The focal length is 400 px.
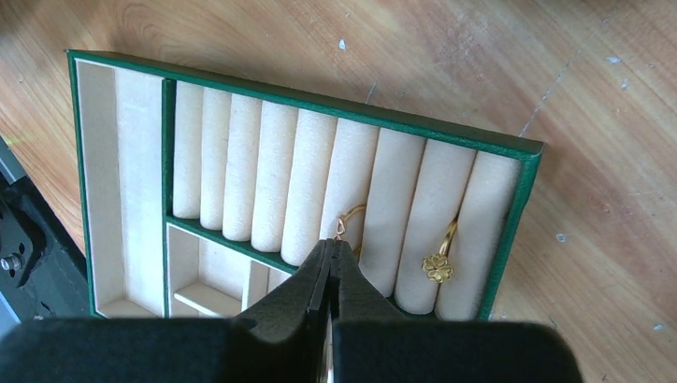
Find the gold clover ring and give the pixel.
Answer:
(439,264)

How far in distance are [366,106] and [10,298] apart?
374 mm

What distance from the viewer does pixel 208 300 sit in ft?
0.670

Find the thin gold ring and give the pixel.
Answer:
(352, 217)

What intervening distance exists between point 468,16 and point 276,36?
0.078 meters

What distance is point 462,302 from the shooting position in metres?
0.131

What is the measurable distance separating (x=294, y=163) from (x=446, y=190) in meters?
0.059

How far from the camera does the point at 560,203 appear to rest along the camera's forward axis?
129mm

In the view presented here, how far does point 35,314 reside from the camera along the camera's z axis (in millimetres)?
331

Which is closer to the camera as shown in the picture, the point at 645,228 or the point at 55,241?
the point at 645,228

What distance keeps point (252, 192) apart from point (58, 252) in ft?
0.718

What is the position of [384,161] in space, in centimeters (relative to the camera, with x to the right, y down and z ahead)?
(1.6, -1.0, 13.7)

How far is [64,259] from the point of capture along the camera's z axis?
29.6 cm

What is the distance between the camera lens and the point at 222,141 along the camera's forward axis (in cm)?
16.9

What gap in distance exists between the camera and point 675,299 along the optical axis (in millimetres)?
119

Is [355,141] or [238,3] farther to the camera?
[238,3]

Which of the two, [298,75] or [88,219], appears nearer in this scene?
[298,75]

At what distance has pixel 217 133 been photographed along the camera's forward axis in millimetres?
169

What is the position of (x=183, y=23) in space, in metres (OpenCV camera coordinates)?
(-0.072, -0.078, 0.190)
